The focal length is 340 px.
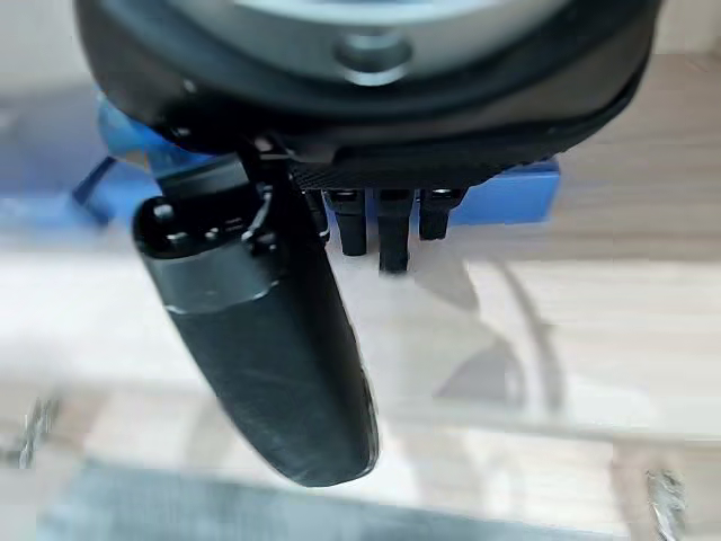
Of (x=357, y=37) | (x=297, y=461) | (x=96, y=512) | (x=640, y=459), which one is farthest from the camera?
(x=96, y=512)

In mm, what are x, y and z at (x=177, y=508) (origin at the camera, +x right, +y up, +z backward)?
(-66, -82, -123)

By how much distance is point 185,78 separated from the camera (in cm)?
4.5

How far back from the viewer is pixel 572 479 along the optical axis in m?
0.102

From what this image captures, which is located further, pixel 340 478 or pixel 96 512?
pixel 96 512

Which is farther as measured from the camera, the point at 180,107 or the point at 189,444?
the point at 189,444

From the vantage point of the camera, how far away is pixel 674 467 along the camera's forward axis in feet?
0.320

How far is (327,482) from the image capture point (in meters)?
0.074

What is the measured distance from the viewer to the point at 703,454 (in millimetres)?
97

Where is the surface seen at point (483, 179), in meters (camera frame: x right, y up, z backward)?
(0.027, 0.022, -0.074)

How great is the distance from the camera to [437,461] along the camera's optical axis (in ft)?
0.368

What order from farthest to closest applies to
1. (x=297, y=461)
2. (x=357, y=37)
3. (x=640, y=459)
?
(x=640, y=459) > (x=297, y=461) > (x=357, y=37)

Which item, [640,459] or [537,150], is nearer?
[537,150]

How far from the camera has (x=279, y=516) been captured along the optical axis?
116 mm

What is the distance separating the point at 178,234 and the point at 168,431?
0.116m

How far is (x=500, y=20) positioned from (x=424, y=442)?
0.372 ft

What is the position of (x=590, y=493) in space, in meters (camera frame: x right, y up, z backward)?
(0.067, -0.062, -0.099)

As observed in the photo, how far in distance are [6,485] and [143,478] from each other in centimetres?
6.4

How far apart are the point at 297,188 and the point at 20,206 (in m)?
0.263

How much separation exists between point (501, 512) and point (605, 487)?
3.0 centimetres

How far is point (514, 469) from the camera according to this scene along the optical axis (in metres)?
0.106

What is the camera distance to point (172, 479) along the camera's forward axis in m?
0.128
